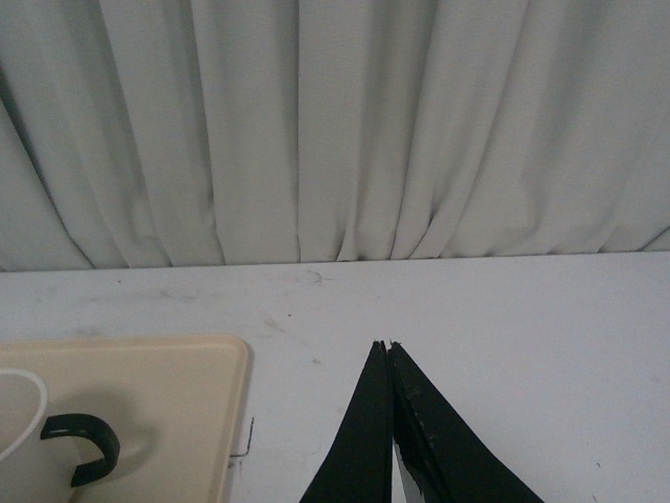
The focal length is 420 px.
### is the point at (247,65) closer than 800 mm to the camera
Yes.

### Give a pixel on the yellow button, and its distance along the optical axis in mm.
Not in this picture.

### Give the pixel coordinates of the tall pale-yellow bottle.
Not in frame.

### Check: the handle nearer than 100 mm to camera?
No.

